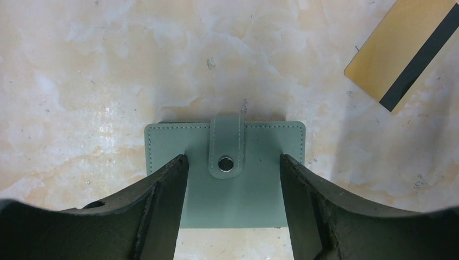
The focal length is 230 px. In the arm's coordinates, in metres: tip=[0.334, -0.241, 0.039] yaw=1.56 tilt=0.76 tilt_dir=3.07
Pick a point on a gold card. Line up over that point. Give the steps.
Gold card: at (416, 31)
Going straight down, the gripper lands at: (232, 158)
Gap right in the image ≈ 0.133 m
Gap up in the image ≈ 0.088 m
Image right, in the arm's axes = (cos(yaw), sin(yaw)) = (cos(1.56), sin(1.56)) = (0.011, 1.000)
Image up, in the arm's axes = (-sin(yaw), cos(yaw)) = (-1.000, 0.011)
Move = gap right · image right + gap up · image up = 0.133 · (0.011, 1.000) + 0.088 · (-1.000, 0.011) = (-0.087, 0.134) m
Target = tip + move = (0.334, -0.241) + (-0.087, 0.134) = (0.247, -0.107) m
Length of the move = √((-0.087)² + 0.134²) = 0.160 m
Lined up before moving (within 0.02 m)? 0.160 ≥ 0.02, so no
